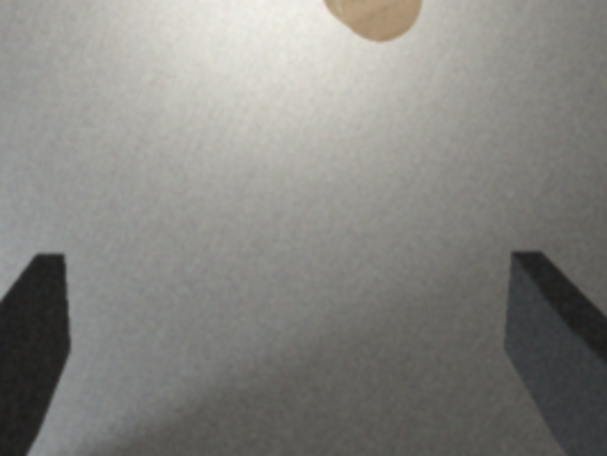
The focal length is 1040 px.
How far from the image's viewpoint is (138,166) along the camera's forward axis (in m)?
0.37

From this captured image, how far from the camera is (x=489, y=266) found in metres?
0.39

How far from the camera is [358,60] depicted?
14.46 inches

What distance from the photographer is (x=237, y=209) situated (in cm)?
37.9

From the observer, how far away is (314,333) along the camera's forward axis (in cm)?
39.3

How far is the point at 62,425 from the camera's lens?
39.8 centimetres

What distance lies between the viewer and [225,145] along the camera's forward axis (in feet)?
1.22

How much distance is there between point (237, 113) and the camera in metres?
0.37

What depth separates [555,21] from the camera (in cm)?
36.8
